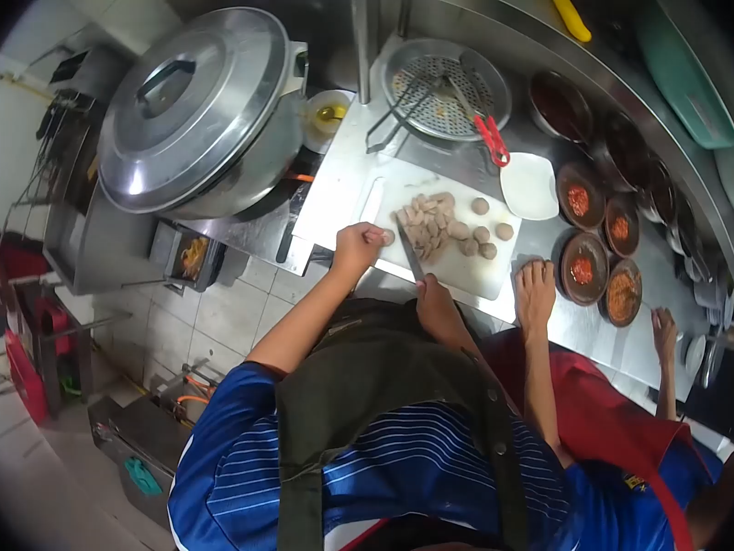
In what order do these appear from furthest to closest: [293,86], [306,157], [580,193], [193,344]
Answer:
[193,344]
[306,157]
[580,193]
[293,86]

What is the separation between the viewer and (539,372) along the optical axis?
16.79 inches

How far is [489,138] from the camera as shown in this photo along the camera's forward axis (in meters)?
0.422

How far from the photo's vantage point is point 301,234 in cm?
54.9

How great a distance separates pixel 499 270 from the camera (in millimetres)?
515

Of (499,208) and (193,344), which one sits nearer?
(499,208)

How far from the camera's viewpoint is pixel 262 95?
1.240 feet

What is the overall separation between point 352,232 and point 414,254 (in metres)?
0.128

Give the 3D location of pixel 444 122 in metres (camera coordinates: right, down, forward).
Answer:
(0.156, -0.306, 0.492)

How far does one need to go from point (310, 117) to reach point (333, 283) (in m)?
0.593

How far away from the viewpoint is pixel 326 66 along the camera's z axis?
2.318ft

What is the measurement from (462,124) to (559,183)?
0.257 metres

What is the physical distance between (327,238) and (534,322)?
17.64 inches

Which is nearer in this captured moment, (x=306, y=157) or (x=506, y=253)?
(x=506, y=253)

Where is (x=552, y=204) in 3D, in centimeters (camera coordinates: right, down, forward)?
(41.5, -16.0, 51.6)

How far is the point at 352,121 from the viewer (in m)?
0.530

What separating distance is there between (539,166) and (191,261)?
1.237 metres

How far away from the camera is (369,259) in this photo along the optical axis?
462 millimetres

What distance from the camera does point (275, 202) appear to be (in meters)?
0.799

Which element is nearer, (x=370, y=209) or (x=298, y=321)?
(x=298, y=321)

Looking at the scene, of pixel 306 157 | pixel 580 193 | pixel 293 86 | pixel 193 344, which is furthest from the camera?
pixel 193 344

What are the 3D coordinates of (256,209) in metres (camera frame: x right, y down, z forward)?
(-0.335, -0.201, 0.800)

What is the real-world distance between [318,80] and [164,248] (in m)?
0.856
